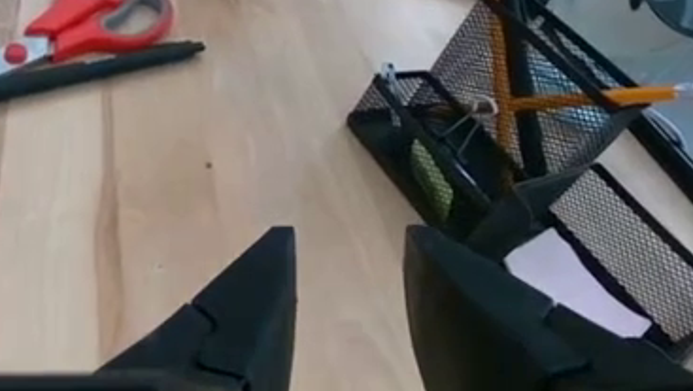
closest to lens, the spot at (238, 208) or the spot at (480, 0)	The spot at (238, 208)
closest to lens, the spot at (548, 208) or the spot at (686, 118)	The spot at (548, 208)
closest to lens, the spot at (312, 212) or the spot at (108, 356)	The spot at (108, 356)
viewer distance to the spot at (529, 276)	0.34 meters
